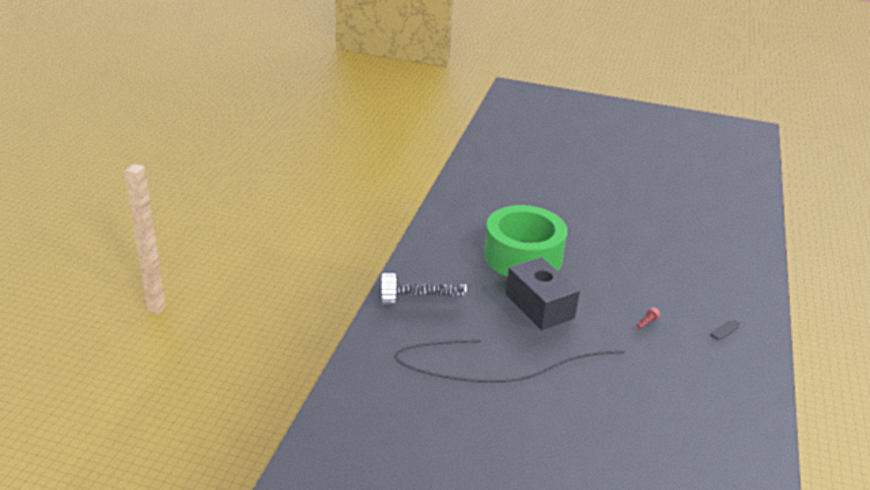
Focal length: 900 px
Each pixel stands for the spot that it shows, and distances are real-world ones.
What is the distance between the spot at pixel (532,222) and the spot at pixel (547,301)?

Approximately 18.9 centimeters.

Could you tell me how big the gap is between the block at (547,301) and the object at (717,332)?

Approximately 16.4 centimeters.

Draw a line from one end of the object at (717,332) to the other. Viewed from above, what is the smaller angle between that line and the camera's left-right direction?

Approximately 40 deg.

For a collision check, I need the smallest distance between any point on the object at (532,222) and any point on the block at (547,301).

Approximately 0.9 centimeters.

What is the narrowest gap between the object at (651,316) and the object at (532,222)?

Approximately 13.4 centimeters.

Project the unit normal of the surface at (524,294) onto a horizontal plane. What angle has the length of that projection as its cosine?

Approximately 0 deg.

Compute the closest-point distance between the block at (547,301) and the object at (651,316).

Approximately 7.4 centimeters.

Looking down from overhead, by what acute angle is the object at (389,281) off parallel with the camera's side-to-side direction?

Approximately 2 deg.

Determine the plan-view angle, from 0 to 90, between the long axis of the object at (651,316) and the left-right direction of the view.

Approximately 47 deg.

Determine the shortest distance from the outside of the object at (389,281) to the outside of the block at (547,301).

Approximately 5.4 centimeters.

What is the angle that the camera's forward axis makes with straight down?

Approximately 55 deg.

